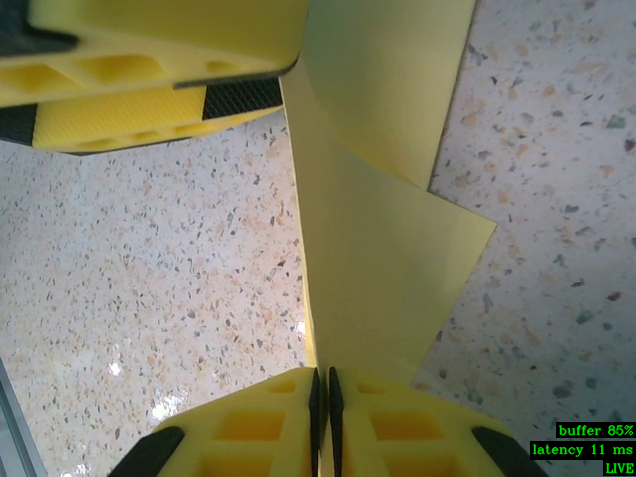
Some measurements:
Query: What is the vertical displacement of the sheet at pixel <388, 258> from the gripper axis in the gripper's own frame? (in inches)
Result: 0.9 up
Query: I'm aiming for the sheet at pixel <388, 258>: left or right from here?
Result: right
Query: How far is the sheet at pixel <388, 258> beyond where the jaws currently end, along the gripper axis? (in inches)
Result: 0.9
